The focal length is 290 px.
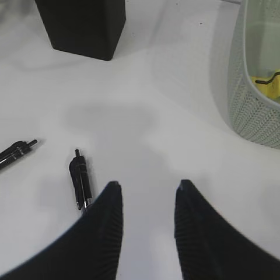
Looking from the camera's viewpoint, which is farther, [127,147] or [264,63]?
[264,63]

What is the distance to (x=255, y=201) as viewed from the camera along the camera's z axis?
270mm

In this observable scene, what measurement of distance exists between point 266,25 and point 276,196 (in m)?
0.22

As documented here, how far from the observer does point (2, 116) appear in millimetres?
311

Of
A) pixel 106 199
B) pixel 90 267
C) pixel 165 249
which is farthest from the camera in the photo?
pixel 165 249

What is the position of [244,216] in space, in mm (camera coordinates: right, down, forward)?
(96, 71, 265)

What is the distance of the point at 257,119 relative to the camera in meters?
0.24

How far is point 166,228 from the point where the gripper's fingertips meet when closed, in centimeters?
15.3

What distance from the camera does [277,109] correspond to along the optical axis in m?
0.21

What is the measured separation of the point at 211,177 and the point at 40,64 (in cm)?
23.1

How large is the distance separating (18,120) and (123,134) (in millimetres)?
112

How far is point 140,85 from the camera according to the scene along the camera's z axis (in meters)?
0.33

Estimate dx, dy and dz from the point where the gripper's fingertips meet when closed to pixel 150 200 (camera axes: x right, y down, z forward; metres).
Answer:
(0.007, 0.036, 0.150)

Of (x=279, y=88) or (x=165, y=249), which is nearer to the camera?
(x=165, y=249)

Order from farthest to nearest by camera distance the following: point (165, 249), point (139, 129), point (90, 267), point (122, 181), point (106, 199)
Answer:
point (139, 129)
point (122, 181)
point (165, 249)
point (106, 199)
point (90, 267)

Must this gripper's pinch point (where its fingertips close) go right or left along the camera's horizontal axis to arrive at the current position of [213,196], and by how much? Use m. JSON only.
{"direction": "right", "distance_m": 0.066}

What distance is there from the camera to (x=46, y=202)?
27.3cm

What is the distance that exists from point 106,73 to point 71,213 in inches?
6.33

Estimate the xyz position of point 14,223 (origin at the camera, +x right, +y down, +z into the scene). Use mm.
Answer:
(-112, 75, 265)

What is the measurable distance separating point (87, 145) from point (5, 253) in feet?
0.38

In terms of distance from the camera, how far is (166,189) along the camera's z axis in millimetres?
276

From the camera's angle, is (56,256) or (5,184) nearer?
(56,256)

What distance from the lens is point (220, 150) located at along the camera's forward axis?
29.1 cm

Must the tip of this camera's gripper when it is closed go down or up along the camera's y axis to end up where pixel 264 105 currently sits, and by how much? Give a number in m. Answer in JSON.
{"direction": "up", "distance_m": 0.048}

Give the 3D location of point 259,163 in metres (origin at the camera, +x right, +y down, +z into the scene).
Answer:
(0.120, 0.024, 0.285)

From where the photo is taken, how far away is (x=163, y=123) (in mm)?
305

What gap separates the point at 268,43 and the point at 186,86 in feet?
0.40
